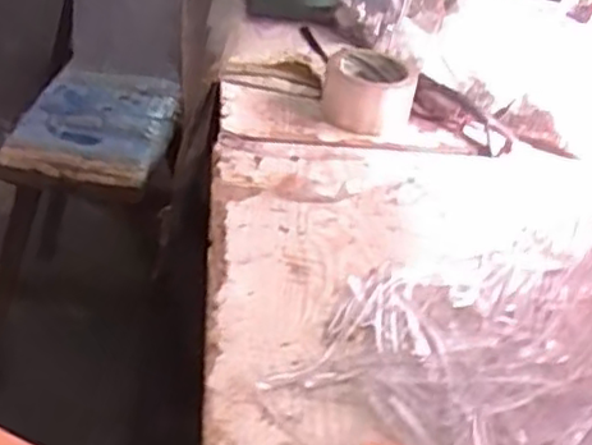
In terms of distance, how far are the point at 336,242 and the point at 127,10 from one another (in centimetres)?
133.6

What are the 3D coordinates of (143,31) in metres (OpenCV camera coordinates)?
(-0.343, -0.433, 1.819)

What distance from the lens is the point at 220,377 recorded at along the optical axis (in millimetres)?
579

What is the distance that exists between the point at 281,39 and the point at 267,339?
558 millimetres

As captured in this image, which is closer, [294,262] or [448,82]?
[294,262]

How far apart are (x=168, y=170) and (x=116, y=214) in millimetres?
207

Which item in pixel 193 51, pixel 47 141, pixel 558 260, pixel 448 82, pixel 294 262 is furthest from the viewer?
pixel 193 51

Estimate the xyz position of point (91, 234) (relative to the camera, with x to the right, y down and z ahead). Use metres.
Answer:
(-0.471, 0.027, 1.883)

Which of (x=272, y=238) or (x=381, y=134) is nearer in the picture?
(x=272, y=238)

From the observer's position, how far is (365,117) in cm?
88.7

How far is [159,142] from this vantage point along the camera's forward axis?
1.382 metres

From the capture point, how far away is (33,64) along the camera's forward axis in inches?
90.66

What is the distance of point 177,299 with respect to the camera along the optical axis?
191.4 centimetres

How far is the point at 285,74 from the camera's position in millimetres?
958

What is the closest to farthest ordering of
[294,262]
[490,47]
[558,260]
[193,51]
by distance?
[558,260], [294,262], [490,47], [193,51]

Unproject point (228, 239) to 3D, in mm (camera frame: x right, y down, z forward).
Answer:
(-59, 15, 706)

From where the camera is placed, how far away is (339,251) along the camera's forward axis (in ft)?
2.359

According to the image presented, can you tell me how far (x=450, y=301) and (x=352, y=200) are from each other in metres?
0.168

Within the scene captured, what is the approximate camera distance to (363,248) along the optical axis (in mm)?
722

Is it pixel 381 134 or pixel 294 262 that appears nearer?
pixel 294 262

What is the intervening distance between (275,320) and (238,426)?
0.109m

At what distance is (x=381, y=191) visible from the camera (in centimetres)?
81.1

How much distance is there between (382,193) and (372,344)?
0.741 feet
